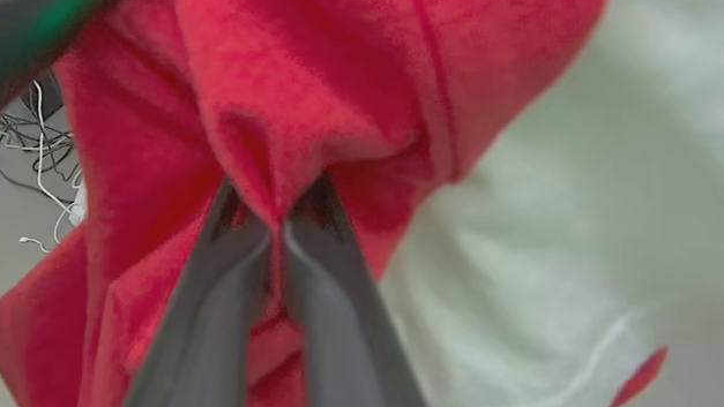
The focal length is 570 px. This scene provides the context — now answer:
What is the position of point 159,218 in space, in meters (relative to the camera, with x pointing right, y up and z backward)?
(-0.039, -0.003, -0.106)

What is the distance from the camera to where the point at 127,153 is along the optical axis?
0.326ft

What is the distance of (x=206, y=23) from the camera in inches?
2.92

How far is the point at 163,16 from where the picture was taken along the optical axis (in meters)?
0.084

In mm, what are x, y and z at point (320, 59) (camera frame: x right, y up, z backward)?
(-6, 20, -77)

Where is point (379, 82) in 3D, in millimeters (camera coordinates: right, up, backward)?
(2, 17, -77)

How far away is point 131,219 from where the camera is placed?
105 mm

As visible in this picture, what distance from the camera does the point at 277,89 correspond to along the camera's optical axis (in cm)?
7.6

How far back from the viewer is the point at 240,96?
7.5cm

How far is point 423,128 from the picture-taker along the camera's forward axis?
82 mm

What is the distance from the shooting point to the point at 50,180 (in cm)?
137.3

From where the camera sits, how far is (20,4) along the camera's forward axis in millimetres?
73

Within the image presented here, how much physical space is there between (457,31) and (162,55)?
4.7 cm
